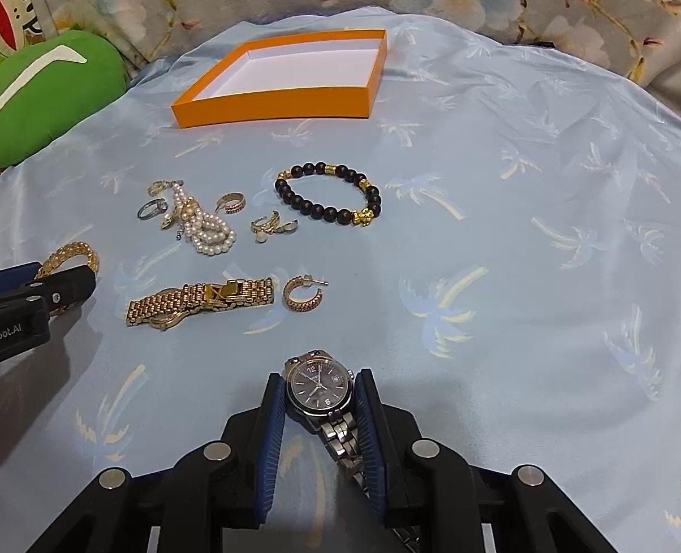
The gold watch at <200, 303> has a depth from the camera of 15.2 cm.
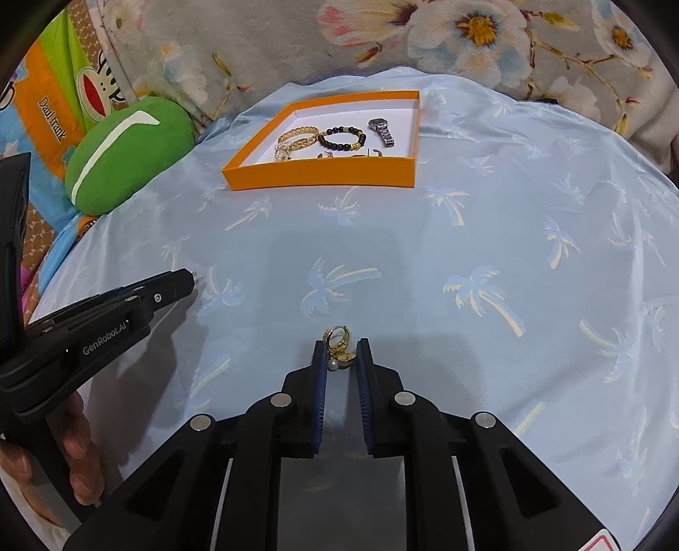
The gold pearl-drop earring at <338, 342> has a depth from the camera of 13.3 cm.
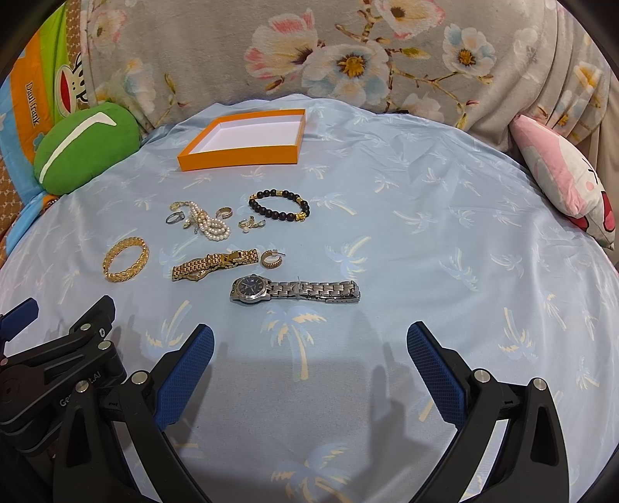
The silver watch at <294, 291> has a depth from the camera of 17.0 cm.
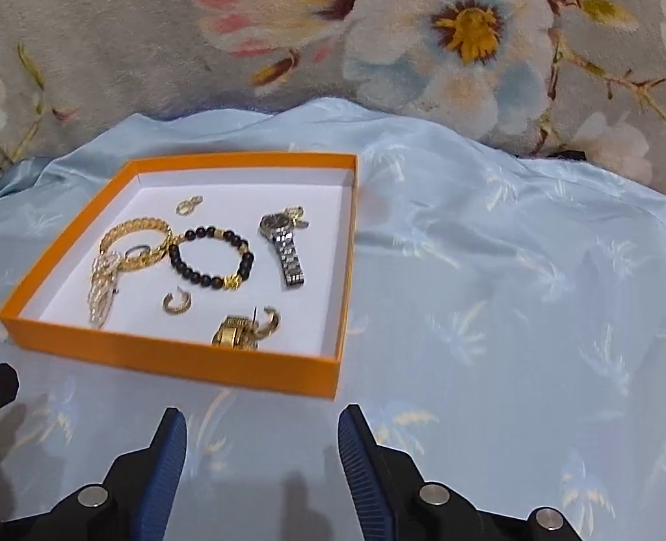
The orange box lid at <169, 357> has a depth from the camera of 18.1 cm.
